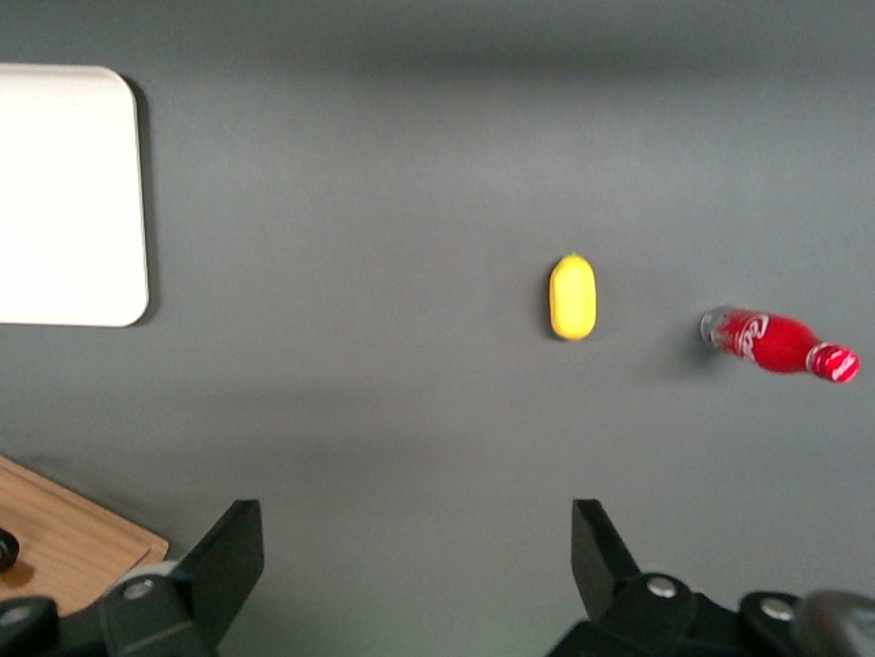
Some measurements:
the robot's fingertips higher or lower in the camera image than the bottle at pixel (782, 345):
lower
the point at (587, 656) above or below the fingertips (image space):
below
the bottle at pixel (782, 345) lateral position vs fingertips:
right 29.8 centimetres
